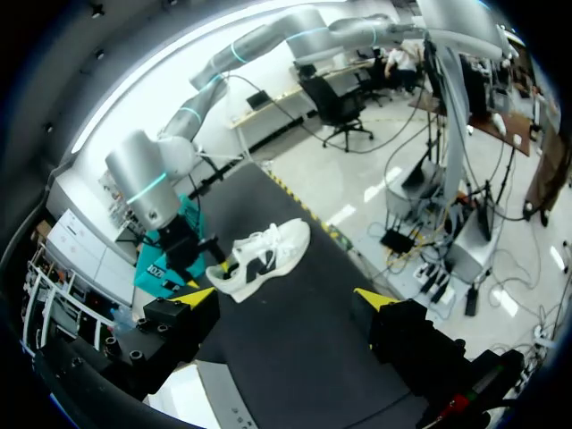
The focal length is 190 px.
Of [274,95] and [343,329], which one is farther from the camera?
[274,95]

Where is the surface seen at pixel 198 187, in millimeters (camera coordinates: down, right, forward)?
(-586, -1595, 3148)

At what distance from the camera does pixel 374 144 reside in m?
1.920

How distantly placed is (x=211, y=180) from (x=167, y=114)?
1468mm

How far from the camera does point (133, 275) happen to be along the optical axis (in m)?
2.531

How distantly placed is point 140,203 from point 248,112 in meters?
2.981

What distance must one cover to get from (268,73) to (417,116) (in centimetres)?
251.2

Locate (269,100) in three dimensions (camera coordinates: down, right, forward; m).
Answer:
(-1.893, -0.270, 2.575)

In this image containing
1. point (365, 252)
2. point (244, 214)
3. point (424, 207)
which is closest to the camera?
point (244, 214)

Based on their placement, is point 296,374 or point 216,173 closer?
point 296,374

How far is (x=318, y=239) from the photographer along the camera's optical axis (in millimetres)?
496

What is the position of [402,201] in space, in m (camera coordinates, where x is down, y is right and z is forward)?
(-0.103, 0.671, 0.941)

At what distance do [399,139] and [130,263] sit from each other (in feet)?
15.551

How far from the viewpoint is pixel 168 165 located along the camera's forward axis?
0.313 meters

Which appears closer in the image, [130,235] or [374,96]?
[374,96]

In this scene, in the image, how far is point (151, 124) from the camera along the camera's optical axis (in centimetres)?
224.7

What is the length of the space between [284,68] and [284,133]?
130.7 centimetres

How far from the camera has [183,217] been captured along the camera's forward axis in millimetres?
357

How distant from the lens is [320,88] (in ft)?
5.074

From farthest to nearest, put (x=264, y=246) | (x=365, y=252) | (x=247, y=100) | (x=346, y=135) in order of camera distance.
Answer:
1. (x=247, y=100)
2. (x=346, y=135)
3. (x=365, y=252)
4. (x=264, y=246)

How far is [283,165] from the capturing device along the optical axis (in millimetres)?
2474

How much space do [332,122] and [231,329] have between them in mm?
2089

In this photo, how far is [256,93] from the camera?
2485 mm
